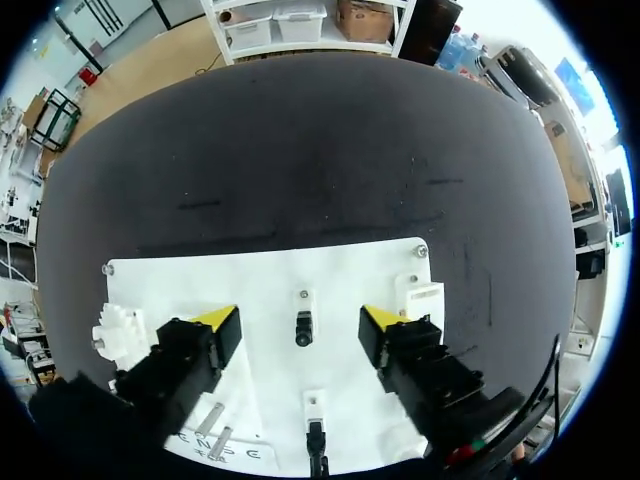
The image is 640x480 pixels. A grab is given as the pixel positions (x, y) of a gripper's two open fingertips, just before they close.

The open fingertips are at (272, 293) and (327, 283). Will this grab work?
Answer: No

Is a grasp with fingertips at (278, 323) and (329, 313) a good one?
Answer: Yes

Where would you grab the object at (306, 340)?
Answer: [[279, 324], [329, 318]]

